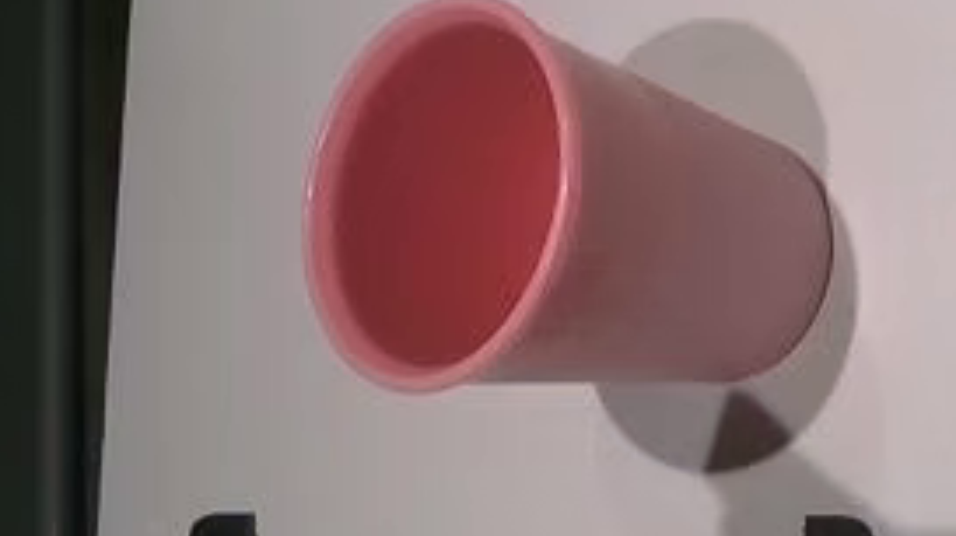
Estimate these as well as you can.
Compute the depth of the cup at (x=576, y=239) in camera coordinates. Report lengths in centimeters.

20.8 cm

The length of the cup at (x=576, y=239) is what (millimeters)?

101 mm

